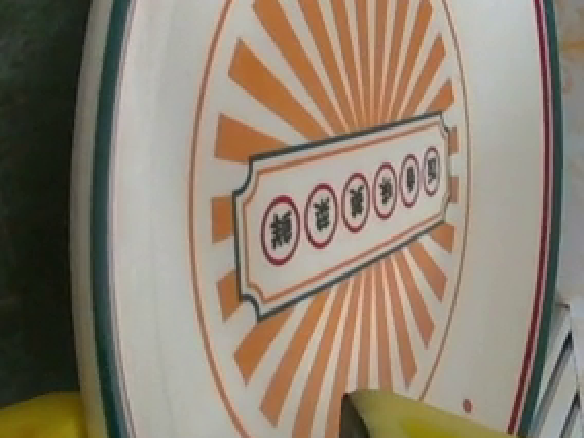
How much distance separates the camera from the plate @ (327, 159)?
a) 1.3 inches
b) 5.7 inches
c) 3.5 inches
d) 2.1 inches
b
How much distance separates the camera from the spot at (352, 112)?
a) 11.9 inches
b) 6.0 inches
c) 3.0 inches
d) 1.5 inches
b
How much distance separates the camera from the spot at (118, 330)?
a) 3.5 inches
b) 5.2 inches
a
